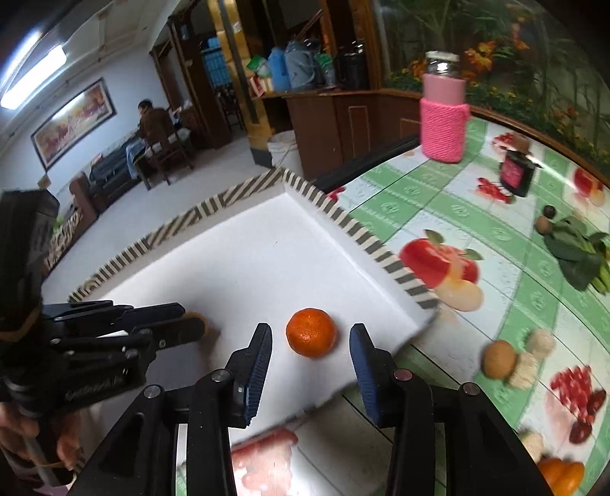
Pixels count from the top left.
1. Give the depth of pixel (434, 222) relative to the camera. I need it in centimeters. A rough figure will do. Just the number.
23
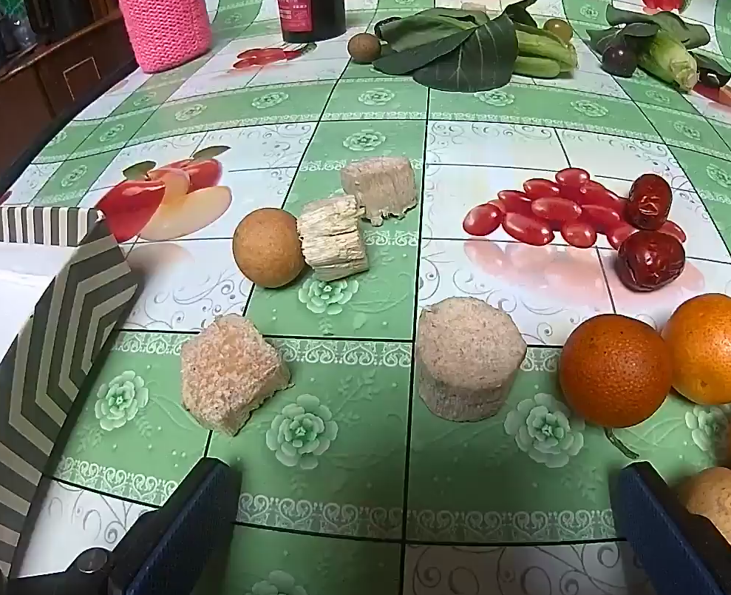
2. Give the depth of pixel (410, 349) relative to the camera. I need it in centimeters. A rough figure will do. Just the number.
14
